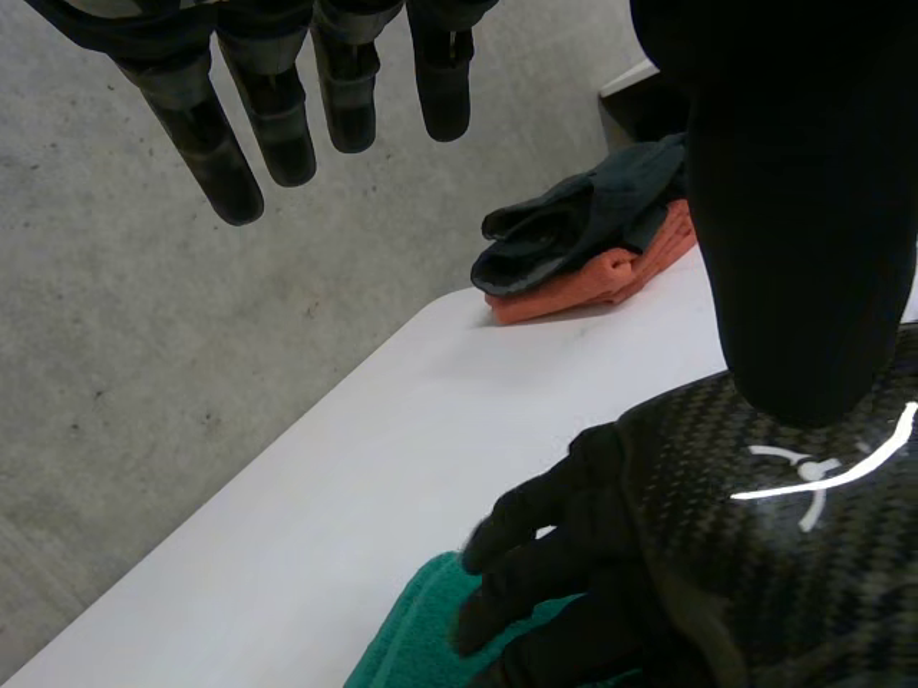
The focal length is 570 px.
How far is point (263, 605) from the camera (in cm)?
40.9
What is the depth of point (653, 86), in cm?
165.4
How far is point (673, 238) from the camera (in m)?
0.612
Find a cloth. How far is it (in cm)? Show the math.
Position in the image: (604, 208)
Opposite edges: (564, 181), (599, 252)
Apparent span = √((599 - 564)² + (252 - 181)²) = 79 px
Physical span ≈ 8.2 cm
Depth = focal length × physical span / apparent span = 570 × 8.2 / 79 = 59.2 cm
